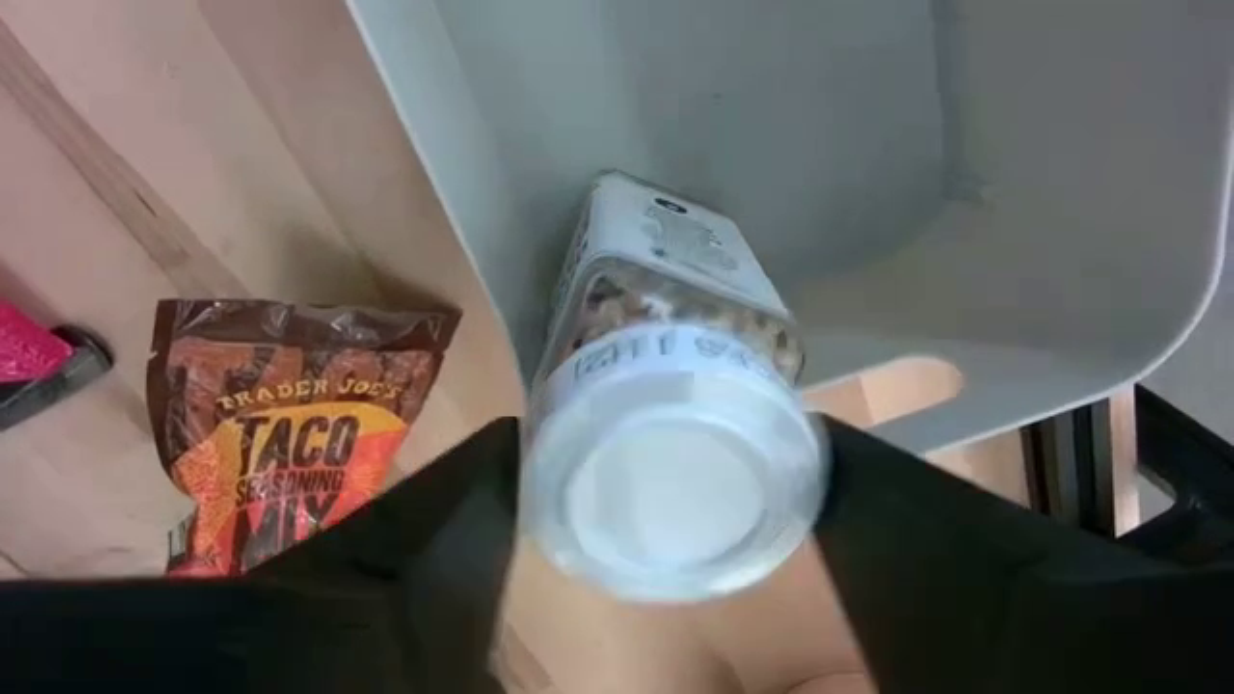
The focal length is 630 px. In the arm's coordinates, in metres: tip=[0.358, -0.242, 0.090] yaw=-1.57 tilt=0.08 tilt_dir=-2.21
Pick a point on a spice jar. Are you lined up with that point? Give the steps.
Spice jar: at (675, 469)
Going straight down, the gripper lands at: (675, 450)
Gap right in the image ≈ -0.003 m
Gap up in the image ≈ 0.008 m (measured parallel to the ground, though from here the point appears below the landing spot)
Image right, in the arm's axes = (cos(yaw), sin(yaw)) = (cos(-1.57), sin(-1.57)) = (0.001, -1.000)
Image up, in the arm's axes = (-sin(yaw), cos(yaw)) = (1.000, 0.001)
Move = gap right × image right + gap up × image up = -0.003 × (0.001, -1.000) + 0.008 × (1.000, 0.001) = (0.008, 0.003) m
Target = tip + move = (0.358, -0.242) + (0.008, 0.003) = (0.366, -0.239) m
Distance to move = √(0.008² + 0.003²) = 0.009 m
Lined up (within 0.02 m)? 0.009 < 0.02, so yes
